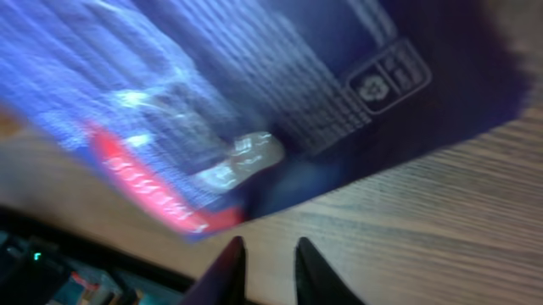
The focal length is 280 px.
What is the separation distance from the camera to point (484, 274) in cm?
15.4

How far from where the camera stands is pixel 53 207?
0.320m

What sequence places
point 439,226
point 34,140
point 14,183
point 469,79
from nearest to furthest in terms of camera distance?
1. point 469,79
2. point 439,226
3. point 34,140
4. point 14,183

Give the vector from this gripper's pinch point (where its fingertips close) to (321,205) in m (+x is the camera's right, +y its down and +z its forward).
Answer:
(0.031, -0.003, 0.068)

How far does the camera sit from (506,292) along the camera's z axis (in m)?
0.157

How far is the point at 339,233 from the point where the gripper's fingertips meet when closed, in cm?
9.3

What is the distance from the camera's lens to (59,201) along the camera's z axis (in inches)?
11.91

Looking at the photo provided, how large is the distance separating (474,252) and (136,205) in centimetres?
24.9

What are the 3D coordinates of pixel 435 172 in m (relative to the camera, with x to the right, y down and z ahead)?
(0.075, 0.009, 0.122)

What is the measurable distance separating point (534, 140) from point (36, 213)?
1.590ft

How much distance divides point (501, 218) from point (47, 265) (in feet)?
1.505

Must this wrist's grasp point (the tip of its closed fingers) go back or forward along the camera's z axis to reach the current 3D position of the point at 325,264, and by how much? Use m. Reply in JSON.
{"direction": "back", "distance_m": 0.023}

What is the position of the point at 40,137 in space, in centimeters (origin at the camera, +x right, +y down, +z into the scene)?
(-18.8, -1.1, 22.4)

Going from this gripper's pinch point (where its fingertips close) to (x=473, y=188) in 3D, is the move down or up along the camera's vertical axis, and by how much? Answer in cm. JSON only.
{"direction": "up", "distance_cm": 1.8}

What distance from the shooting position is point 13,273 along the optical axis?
1.041 feet

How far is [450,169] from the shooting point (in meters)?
0.119

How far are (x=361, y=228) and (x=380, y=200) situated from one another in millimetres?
28

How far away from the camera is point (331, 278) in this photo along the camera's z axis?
6.5cm

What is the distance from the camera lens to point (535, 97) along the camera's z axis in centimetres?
9.1

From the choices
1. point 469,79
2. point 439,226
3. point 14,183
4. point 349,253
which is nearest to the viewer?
point 469,79

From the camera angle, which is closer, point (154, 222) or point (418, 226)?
point (418, 226)

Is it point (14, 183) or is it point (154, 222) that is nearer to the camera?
point (154, 222)

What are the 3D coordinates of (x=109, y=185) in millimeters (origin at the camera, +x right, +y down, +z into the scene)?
(-138, 29, 237)

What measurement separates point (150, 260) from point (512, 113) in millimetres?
355

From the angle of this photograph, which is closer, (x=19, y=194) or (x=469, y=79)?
(x=469, y=79)

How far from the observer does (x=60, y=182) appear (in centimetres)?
27.0
